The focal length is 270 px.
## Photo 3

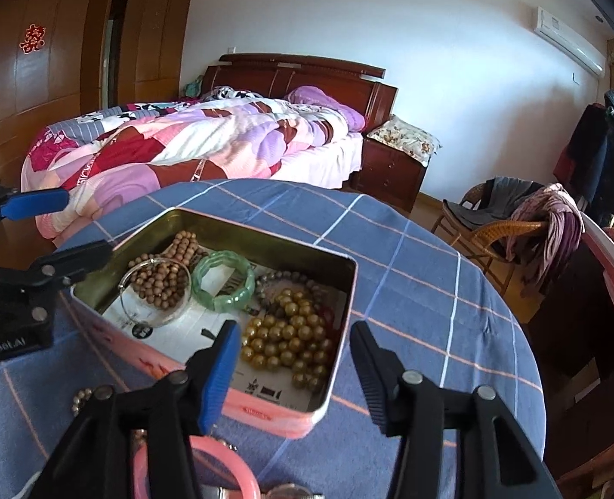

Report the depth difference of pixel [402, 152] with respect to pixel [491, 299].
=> ~5.0 ft
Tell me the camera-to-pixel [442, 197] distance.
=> ~7.0 ft
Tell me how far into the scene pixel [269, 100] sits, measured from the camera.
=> ~5.5 ft
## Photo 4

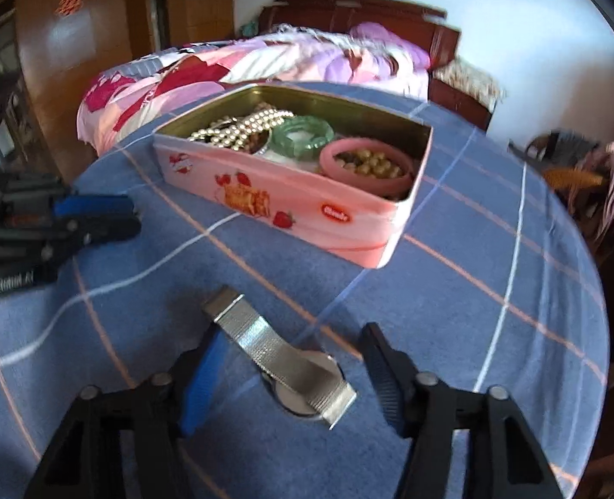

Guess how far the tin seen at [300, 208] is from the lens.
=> ~0.4 ft
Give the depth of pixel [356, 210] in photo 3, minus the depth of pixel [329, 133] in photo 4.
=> 0.6 ft
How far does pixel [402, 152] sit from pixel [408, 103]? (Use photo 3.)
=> ~1.8 ft
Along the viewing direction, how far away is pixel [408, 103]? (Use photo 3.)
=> ~6.2 ft
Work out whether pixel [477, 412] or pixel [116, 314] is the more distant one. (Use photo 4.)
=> pixel [116, 314]
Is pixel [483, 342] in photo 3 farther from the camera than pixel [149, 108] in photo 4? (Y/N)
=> N
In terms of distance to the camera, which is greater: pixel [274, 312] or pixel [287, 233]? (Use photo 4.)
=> pixel [287, 233]
